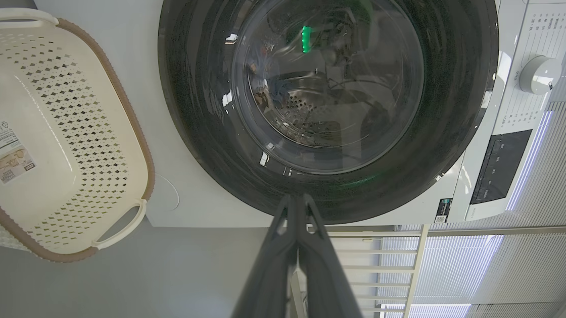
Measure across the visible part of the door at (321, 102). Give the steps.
Actual span ≈ 43.4 cm
Edges: (167, 102), (481, 102)
Apparent span = 481 − 167 = 314 px
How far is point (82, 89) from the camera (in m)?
0.372
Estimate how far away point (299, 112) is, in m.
0.434
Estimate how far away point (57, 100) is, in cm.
37.8
